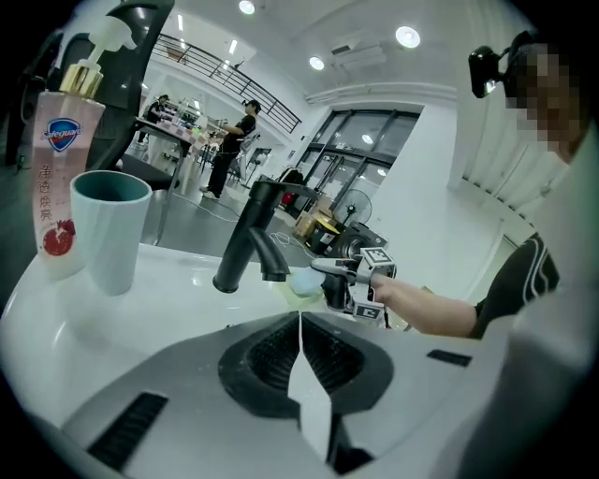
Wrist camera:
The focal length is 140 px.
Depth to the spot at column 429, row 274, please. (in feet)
6.1 feet.
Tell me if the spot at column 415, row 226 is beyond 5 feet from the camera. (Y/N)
Y.
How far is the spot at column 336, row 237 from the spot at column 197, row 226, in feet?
7.5 feet.
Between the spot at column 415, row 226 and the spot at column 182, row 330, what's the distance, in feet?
10.0 feet.
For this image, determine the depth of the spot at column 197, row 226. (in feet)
4.0 feet.
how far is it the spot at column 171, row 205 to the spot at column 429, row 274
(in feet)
12.3 feet.
